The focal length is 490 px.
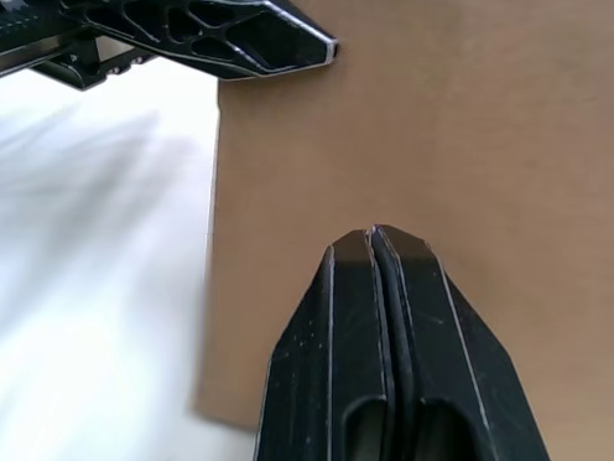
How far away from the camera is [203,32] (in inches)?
4.87

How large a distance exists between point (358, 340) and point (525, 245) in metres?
0.066

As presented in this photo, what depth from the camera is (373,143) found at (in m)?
0.116

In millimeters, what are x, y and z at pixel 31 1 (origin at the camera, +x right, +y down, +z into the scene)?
(-74, -62, 132)

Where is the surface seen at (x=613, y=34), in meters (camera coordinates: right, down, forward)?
(0.066, -0.042, 0.099)

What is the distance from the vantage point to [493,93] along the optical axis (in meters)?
0.113

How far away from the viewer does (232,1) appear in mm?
117

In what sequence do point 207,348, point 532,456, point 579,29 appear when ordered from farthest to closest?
point 207,348, point 579,29, point 532,456

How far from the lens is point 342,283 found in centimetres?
7.0

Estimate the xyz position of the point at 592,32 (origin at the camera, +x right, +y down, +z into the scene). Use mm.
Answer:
(62, -43, 100)

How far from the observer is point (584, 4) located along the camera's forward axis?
0.317 feet

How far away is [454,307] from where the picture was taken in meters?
0.067

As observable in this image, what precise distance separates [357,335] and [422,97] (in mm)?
75

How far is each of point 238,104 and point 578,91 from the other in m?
0.082

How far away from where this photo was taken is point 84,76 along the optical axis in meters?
0.147

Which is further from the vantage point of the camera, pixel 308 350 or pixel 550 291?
pixel 550 291

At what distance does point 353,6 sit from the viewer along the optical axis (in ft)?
0.364

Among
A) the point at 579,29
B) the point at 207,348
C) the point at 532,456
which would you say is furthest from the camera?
the point at 207,348

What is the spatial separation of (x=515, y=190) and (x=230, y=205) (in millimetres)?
73

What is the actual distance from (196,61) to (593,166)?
10.1cm

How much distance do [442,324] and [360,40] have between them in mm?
76

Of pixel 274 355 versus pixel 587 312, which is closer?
pixel 274 355

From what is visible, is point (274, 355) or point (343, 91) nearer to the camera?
point (274, 355)
